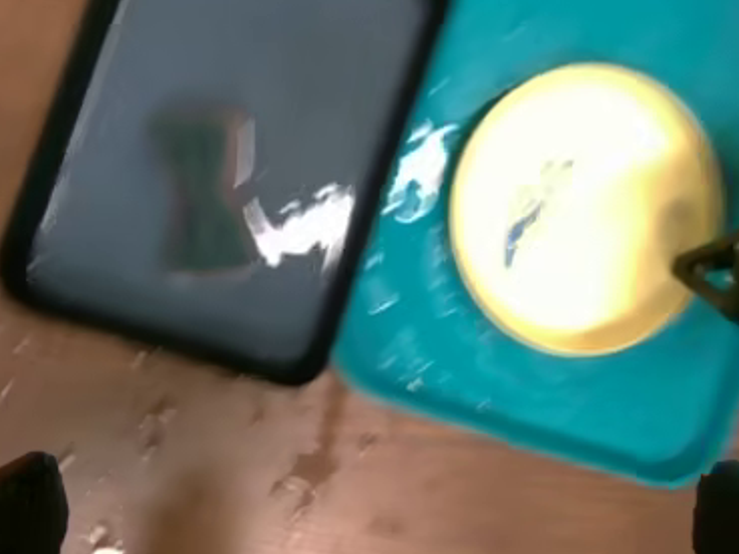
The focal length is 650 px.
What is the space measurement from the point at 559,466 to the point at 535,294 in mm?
124

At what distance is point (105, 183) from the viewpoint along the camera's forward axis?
0.377 metres

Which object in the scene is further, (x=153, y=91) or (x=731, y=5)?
(x=731, y=5)

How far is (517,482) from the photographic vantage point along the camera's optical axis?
451 millimetres

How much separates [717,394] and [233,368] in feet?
1.132

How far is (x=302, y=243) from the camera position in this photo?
1.314 ft

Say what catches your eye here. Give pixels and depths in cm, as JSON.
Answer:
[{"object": "trays", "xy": [280, 328], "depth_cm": 40.3}]

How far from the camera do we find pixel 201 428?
408mm

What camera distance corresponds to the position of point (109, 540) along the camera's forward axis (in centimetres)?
40.4

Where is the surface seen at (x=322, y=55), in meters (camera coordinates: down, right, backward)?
(-0.135, -0.029, -0.394)

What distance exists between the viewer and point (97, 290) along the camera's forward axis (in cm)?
38.2

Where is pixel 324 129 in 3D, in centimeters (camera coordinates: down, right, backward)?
(-9.0, -2.7, -39.8)

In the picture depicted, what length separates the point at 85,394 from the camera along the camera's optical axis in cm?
39.2

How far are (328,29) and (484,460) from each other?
299mm

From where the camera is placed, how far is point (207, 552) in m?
0.416

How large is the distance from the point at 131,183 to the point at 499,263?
9.18 inches
